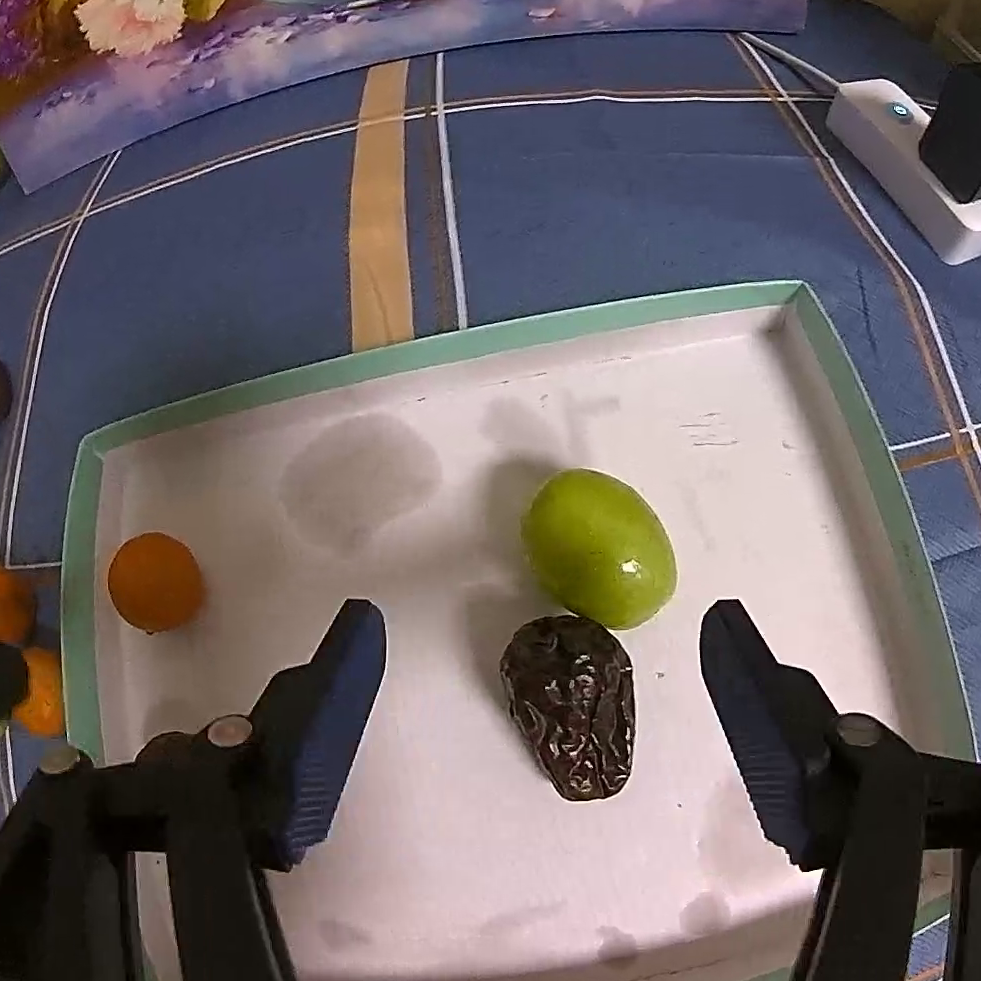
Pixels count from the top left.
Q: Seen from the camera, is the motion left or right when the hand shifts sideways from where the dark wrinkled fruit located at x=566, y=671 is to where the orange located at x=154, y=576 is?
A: Left.
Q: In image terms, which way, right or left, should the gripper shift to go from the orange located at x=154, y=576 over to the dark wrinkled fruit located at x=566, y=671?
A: Right.
